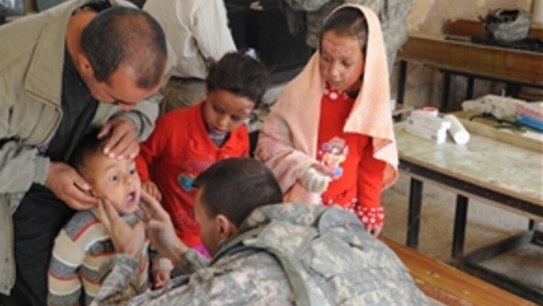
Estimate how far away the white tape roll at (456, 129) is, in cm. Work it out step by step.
Edges: (445, 114), (466, 143)
Real size ≈ 17.2 cm
Size in the image = sqrt((466 - 445)^2 + (143 - 114)^2) = 36 px
Focal length ≈ 690 px
Depth = focal length * real size / size in the image = 690 * 17.2 / 36 = 329.7 cm
